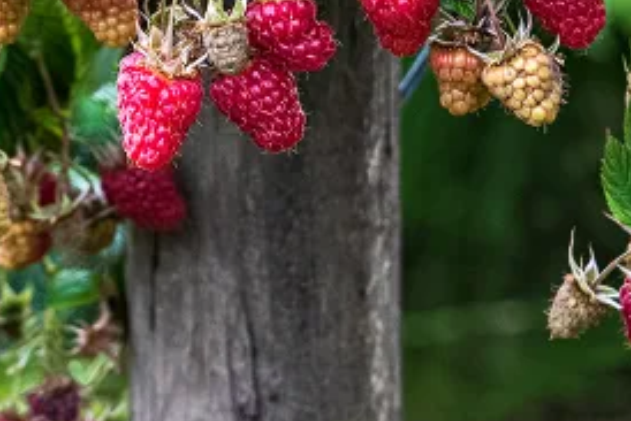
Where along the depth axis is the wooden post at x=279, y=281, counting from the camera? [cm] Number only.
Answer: 78.5
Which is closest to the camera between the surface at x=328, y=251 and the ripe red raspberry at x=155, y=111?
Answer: ripe red raspberry at x=155, y=111
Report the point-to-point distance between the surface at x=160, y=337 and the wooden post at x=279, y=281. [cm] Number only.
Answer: 5.4
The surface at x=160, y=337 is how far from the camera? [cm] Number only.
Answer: 82.1
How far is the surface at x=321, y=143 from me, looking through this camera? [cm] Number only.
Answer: 77.2
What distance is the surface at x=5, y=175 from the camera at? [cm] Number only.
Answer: 75.2
